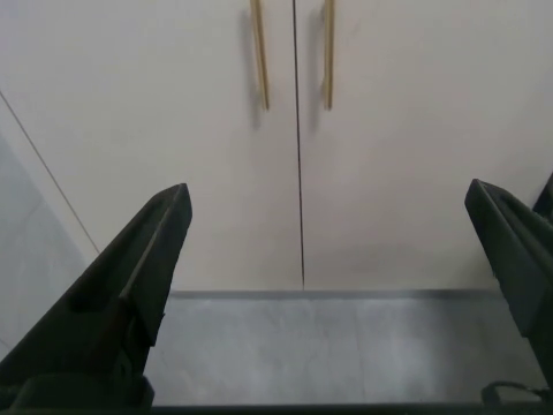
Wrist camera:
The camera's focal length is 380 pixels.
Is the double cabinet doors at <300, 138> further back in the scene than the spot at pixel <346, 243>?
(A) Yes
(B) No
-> (B)
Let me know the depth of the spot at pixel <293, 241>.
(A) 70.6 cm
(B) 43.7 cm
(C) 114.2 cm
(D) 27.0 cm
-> (A)
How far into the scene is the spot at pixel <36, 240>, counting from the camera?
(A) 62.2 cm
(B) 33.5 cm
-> (A)
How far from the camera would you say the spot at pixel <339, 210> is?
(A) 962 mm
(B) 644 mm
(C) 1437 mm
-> (B)
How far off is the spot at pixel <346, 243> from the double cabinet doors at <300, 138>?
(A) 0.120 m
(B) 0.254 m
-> (B)
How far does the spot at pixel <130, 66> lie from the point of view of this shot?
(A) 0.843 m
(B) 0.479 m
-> (B)
